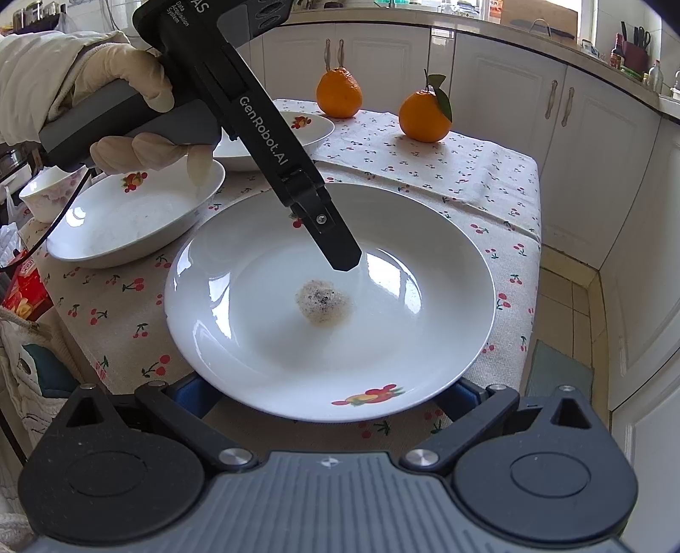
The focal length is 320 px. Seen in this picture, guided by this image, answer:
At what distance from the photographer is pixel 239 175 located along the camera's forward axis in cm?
32.5

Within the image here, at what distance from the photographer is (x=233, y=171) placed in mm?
333

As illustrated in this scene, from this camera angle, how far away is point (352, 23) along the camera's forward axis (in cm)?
85.6

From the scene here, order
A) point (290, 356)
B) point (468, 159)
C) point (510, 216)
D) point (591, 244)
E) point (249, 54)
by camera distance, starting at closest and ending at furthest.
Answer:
point (290, 356)
point (510, 216)
point (468, 159)
point (591, 244)
point (249, 54)

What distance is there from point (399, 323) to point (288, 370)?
0.061 m

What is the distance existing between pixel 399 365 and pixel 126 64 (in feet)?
0.687

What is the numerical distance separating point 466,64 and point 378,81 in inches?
13.52

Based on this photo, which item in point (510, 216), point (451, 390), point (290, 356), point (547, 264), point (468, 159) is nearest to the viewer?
point (451, 390)

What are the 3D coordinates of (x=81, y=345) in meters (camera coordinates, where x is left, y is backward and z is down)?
(0.165, -0.160, 0.035)

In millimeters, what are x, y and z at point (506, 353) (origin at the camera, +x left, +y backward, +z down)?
(-105, -165, 36)

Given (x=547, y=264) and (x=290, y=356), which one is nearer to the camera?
(x=290, y=356)

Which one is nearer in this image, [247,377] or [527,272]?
[247,377]

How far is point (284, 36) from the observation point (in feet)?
3.323

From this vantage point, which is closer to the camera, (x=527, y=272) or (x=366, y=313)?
(x=366, y=313)

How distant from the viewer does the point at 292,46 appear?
1030 millimetres

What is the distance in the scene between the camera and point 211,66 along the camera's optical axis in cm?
10.0

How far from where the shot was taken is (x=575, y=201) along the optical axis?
0.839 metres

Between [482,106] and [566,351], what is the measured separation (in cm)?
85.3

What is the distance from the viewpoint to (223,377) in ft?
0.371

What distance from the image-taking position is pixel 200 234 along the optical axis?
0.554 feet

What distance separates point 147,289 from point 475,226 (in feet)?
0.903

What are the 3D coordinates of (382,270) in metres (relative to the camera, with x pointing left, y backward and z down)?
(-0.031, -0.185, -0.013)

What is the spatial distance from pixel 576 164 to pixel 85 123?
3.996 ft
